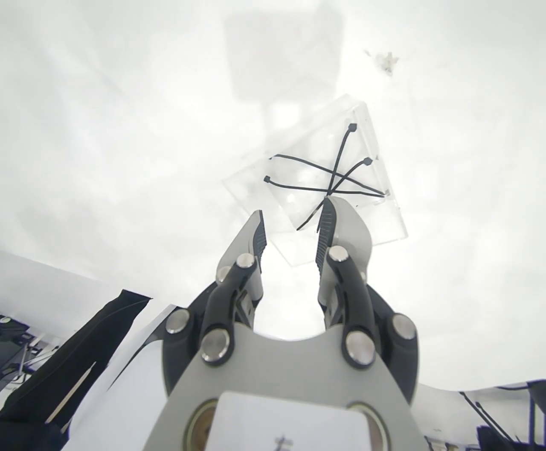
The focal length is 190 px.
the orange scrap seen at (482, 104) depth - no orange scrap in this image
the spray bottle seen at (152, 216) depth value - not in view
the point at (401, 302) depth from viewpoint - 23.2cm
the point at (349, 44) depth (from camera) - 10.6cm
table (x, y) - (127, 107)
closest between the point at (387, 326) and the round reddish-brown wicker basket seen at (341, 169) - round reddish-brown wicker basket not found
